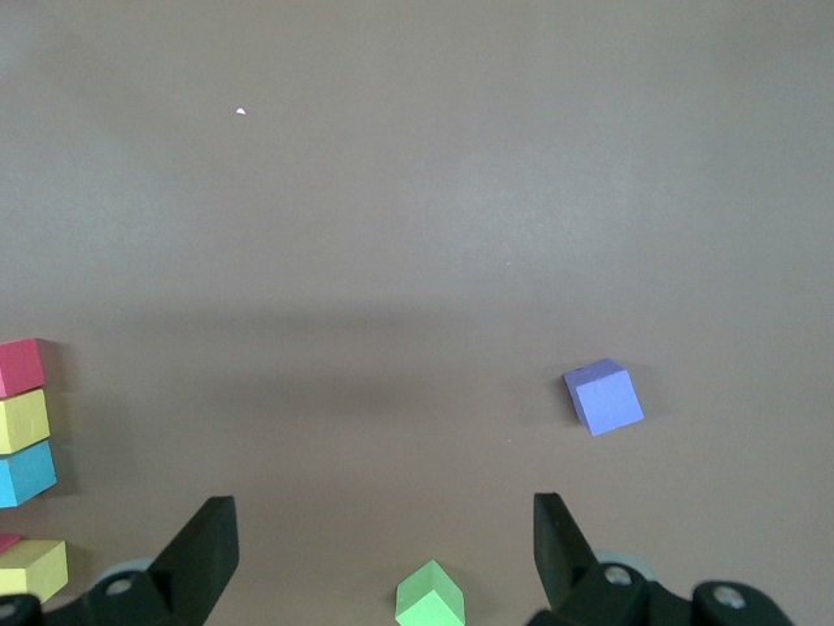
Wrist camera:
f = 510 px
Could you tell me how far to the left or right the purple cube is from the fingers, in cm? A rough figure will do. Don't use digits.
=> Right twenty-one centimetres
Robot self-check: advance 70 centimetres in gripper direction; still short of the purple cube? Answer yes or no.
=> No
